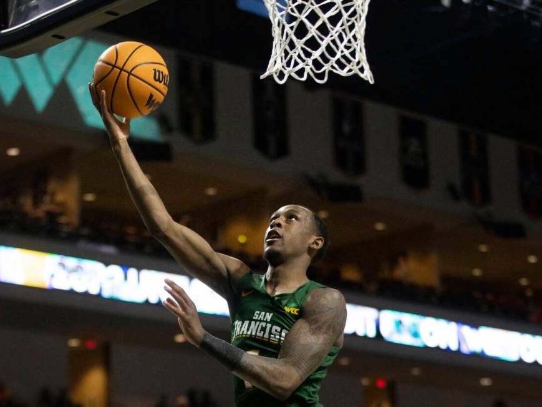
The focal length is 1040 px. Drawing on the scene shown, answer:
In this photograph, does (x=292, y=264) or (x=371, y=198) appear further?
(x=371, y=198)

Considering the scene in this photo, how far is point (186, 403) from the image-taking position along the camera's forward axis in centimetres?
2052

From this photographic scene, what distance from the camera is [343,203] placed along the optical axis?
76.9 ft

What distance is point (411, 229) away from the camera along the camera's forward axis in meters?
26.3

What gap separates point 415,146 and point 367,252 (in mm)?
4505

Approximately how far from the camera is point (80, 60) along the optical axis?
19.2 m

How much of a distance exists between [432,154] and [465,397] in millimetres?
6223

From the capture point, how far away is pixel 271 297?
3.81m

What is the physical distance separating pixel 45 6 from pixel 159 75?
57 centimetres

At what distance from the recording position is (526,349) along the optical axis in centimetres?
2326

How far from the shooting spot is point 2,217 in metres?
16.5

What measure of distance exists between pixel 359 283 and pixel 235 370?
18.2 m

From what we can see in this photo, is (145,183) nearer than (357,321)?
Yes

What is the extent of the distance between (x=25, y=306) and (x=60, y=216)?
250 cm

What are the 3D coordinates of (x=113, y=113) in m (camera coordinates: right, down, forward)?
(-0.63, -0.36, 4.15)

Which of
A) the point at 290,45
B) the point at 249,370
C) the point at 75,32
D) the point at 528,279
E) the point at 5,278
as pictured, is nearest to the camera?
the point at 249,370

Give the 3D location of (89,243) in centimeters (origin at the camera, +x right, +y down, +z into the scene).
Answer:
(-304, 67, 1738)

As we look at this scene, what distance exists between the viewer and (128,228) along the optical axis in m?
22.3

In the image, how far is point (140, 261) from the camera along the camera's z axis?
17.8 metres

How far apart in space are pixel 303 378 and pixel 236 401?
0.33m

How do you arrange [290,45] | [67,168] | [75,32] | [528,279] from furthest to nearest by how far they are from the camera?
1. [528,279]
2. [67,168]
3. [290,45]
4. [75,32]

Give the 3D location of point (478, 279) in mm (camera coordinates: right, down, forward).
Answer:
(6310, 2321, 31564)
